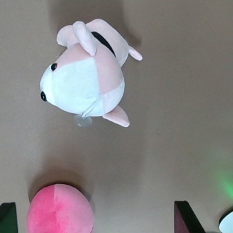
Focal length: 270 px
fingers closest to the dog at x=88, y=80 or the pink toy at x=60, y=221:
the dog
